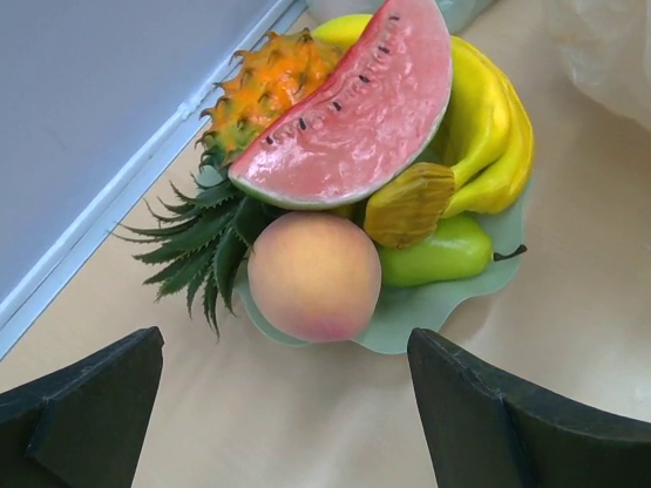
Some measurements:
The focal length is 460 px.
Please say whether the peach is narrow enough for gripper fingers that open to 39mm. no
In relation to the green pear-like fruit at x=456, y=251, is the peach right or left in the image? left
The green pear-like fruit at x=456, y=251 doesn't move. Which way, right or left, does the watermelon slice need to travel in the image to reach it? right
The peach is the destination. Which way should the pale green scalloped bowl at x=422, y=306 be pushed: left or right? left
